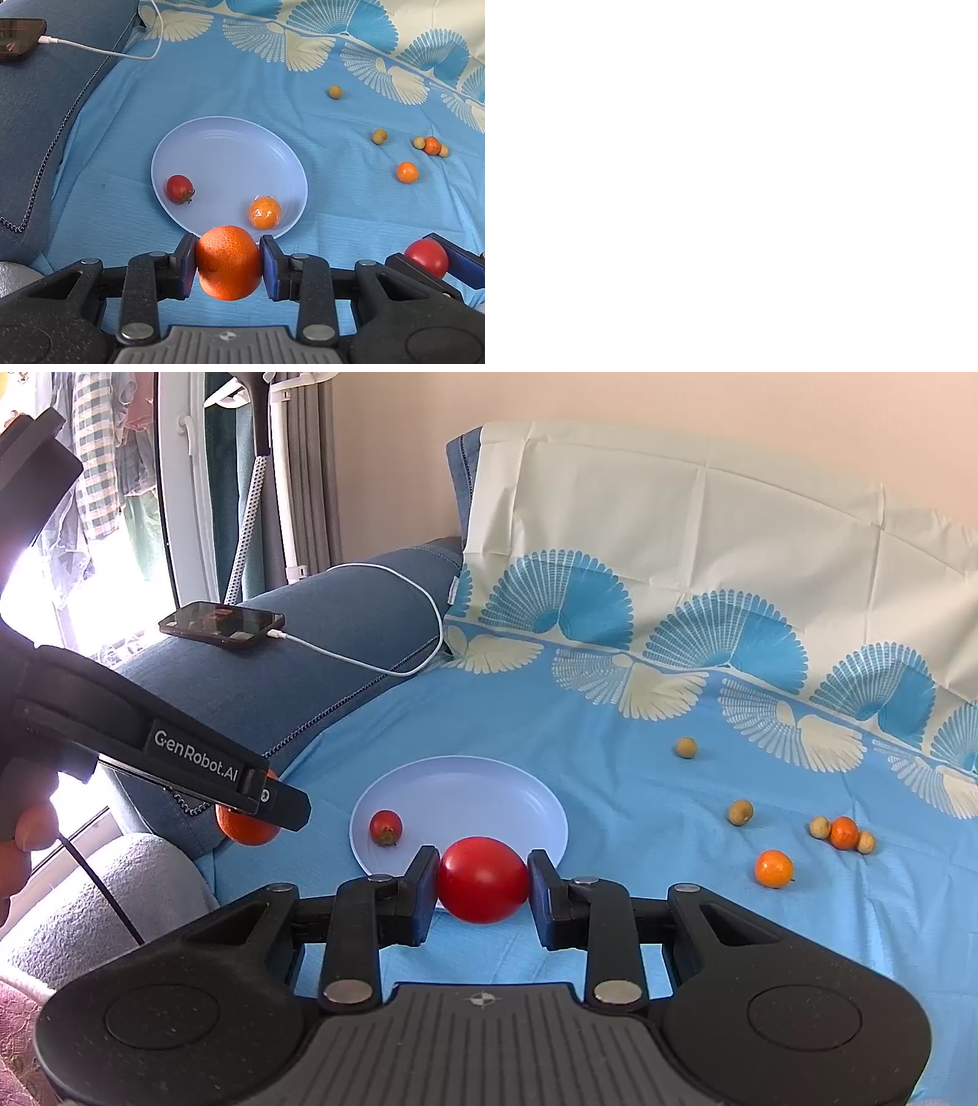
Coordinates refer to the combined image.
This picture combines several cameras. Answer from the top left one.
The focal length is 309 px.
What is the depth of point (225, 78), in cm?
52.3
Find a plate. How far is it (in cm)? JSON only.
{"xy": [197, 143], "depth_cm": 41.3}
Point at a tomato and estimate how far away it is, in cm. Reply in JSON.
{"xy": [427, 254], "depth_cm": 14.4}
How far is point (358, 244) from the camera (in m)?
0.369
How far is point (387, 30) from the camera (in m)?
0.617
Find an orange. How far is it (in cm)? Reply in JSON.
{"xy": [229, 260], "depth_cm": 12.8}
